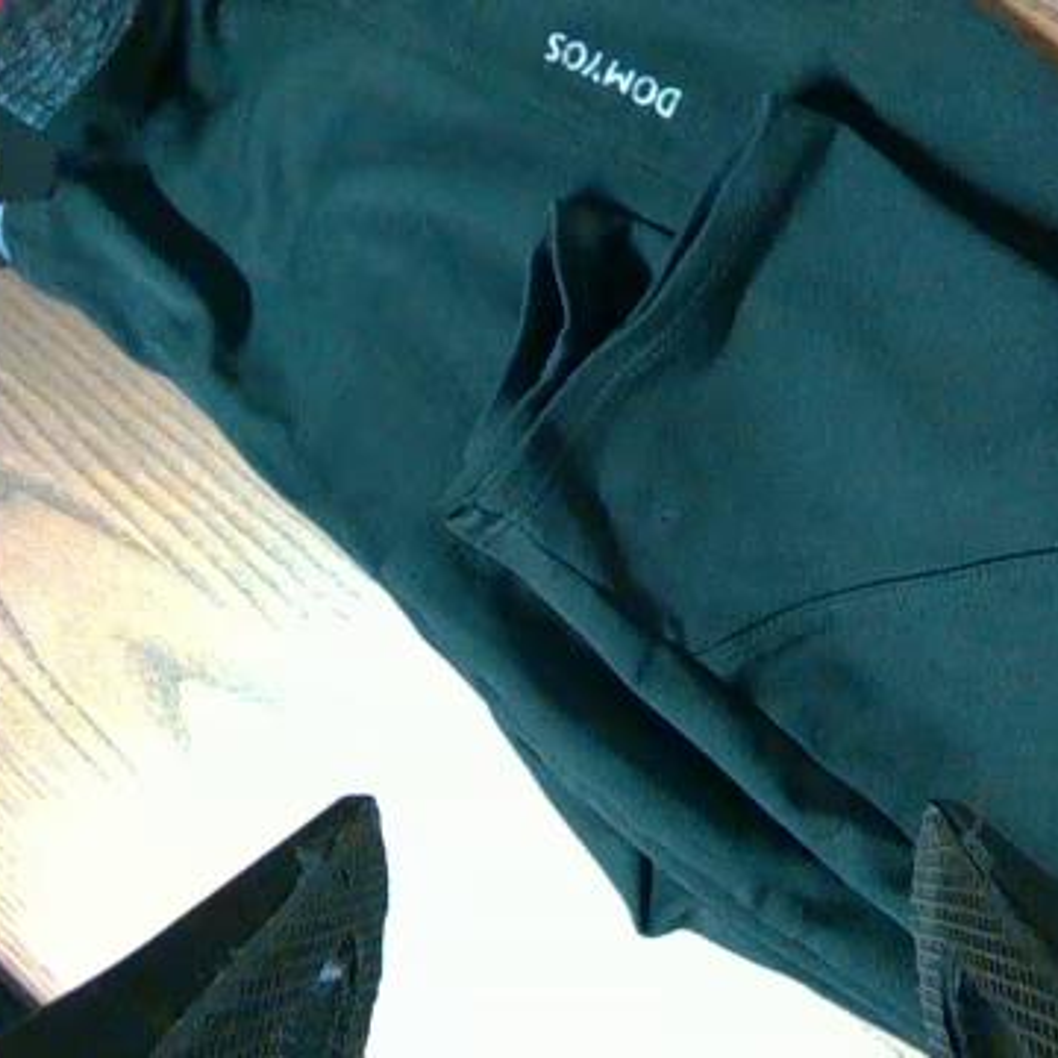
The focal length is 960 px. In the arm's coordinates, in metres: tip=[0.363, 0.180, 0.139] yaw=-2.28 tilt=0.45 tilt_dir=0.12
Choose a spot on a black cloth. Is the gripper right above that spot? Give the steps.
Black cloth: at (886, 489)
Going straight down, the gripper lands at: (848, 604)
Error right in the image ≈ 0.008 m
Error up in the image ≈ 0.028 m
Image right, in the arm's axes = (cos(yaw), sin(yaw)) = (cos(-2.28), sin(-2.28)) = (-0.651, -0.759)
Image up, in the arm's axes = (-sin(yaw), cos(yaw)) = (0.759, -0.651)
Move = error right · image right + error up · image up = 0.008 · (-0.651, -0.759) + 0.028 · (0.759, -0.651) = (0.016, -0.024) m
New position = tip + move = (0.363, 0.180) + (0.016, -0.024) = (0.379, 0.156) m
Distance to move = √(0.016² + (-0.024)²) = 0.029 m
Lined up (within 0.02 m)? 0.029 ≥ 0.02, so no
